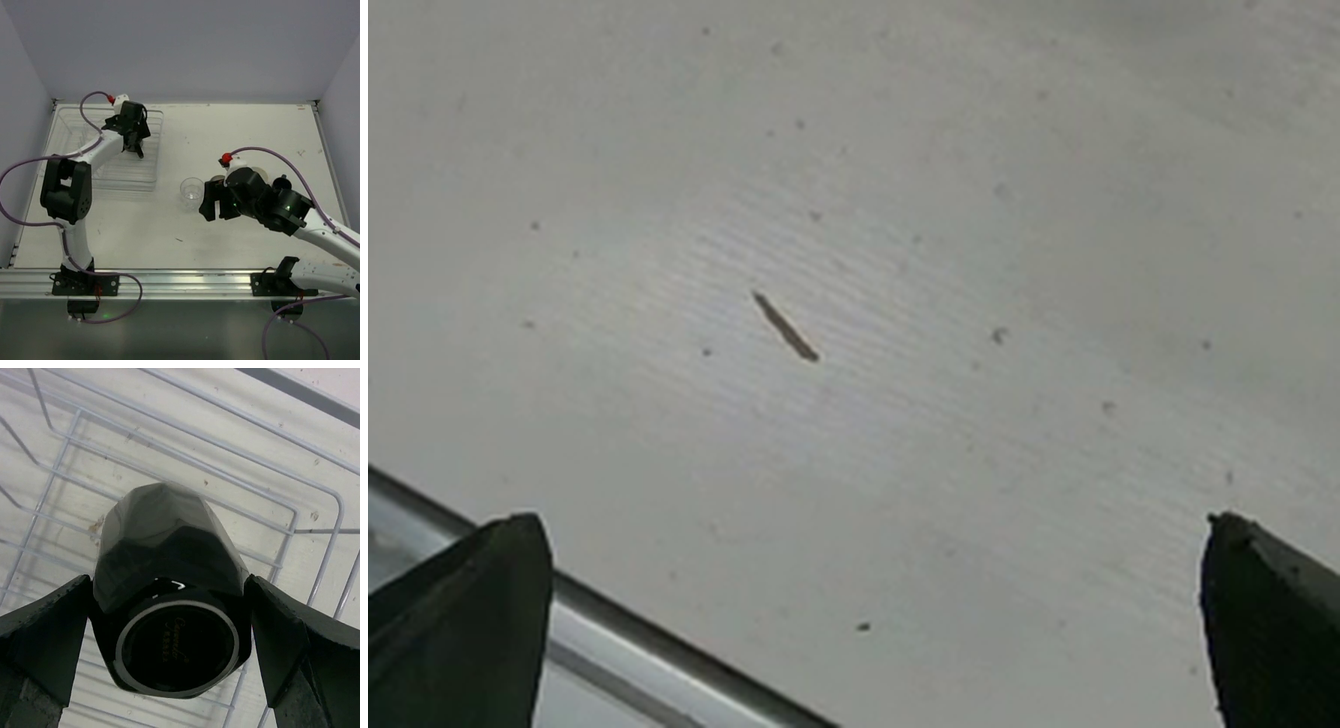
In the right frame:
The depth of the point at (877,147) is 0.344 metres.
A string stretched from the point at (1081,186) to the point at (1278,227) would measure 0.047 metres.
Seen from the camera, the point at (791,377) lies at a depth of 0.357 metres.
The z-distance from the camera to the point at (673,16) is 0.360 metres.
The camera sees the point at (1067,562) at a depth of 0.336 metres.
